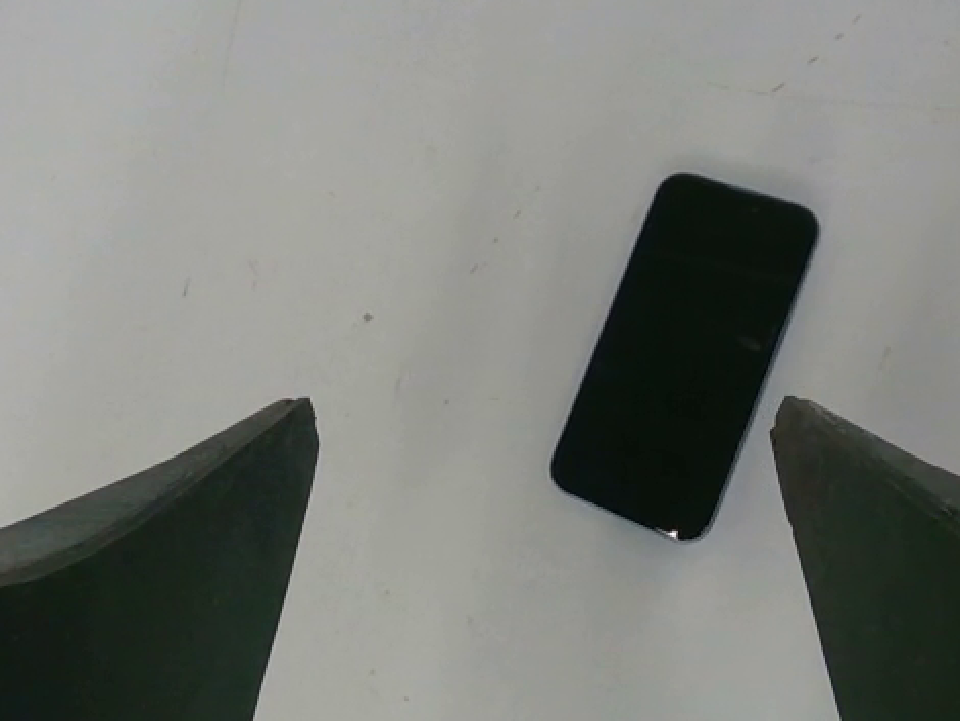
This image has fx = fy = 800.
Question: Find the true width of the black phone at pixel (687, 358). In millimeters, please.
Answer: 70 mm

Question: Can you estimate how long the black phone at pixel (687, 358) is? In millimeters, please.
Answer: 145 mm

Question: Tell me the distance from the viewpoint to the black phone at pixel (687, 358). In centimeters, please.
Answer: 33.0 cm

